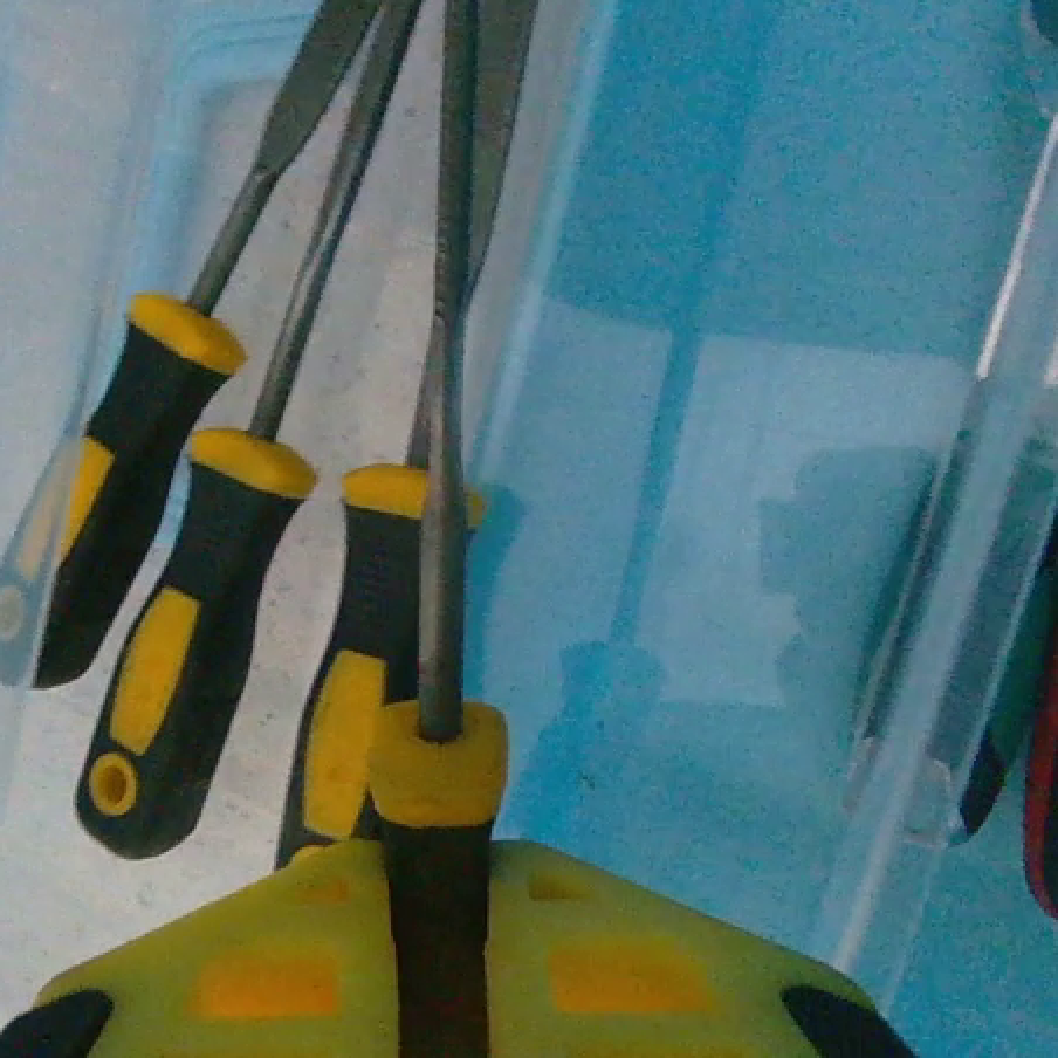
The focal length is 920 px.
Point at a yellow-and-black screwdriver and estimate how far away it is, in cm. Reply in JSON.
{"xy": [111, 473], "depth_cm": 12.6}
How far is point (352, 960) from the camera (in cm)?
6.7
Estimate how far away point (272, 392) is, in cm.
12.2
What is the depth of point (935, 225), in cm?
15.5
